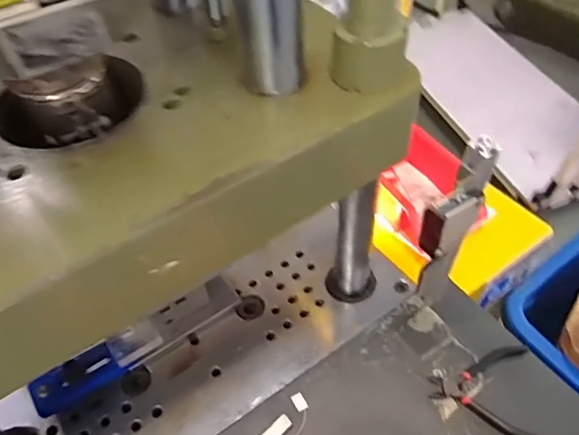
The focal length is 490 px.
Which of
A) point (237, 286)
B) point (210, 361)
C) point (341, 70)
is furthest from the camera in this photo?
point (237, 286)

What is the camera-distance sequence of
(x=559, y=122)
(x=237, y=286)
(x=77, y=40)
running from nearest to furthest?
(x=77, y=40)
(x=237, y=286)
(x=559, y=122)

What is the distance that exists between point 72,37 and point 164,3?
0.185 metres

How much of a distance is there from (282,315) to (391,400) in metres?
0.160

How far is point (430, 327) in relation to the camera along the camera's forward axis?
56.6 cm

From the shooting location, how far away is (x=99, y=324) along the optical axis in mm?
506

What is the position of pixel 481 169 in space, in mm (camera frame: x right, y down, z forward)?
(161, -39, 412)

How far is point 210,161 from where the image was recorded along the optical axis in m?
0.372

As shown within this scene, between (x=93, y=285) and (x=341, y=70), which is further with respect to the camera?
(x=93, y=285)

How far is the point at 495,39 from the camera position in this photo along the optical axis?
2.414 metres

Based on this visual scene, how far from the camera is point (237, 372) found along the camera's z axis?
54.8cm

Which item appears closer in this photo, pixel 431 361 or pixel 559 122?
pixel 431 361

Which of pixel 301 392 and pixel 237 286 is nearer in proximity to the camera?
pixel 301 392

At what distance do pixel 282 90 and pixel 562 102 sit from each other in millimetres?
2099

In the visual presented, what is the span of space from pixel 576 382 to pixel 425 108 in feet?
5.304

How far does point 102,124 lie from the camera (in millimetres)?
381

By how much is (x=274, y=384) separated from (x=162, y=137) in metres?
0.302

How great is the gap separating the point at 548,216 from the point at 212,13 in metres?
1.674

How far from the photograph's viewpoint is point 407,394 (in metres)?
0.518

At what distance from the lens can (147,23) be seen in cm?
46.0

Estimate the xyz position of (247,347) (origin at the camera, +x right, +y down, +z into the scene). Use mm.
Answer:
(-48, 153, 566)

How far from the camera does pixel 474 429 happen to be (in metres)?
0.492

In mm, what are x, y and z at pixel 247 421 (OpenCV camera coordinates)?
(-44, 216, 506)
